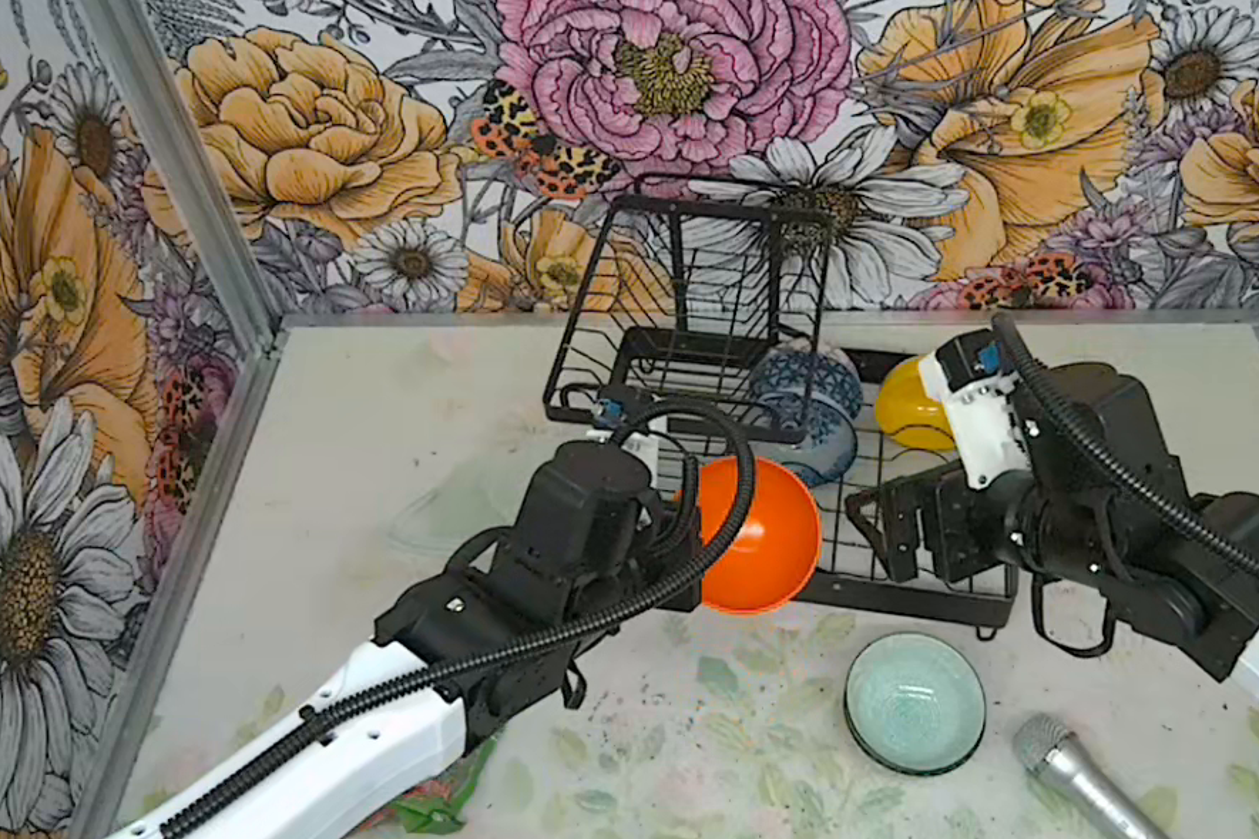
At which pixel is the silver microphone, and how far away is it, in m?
(1047, 741), 0.880 m
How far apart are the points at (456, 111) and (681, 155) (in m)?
0.228
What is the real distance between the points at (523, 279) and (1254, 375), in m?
0.835
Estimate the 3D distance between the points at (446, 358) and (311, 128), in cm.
27.8
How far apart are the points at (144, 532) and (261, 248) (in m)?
0.342
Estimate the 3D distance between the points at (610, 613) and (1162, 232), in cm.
83.8
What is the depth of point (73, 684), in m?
0.928
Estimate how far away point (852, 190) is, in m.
1.146
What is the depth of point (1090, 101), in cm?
106.4
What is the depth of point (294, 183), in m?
1.138
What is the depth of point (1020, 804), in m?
0.889
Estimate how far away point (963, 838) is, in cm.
87.0
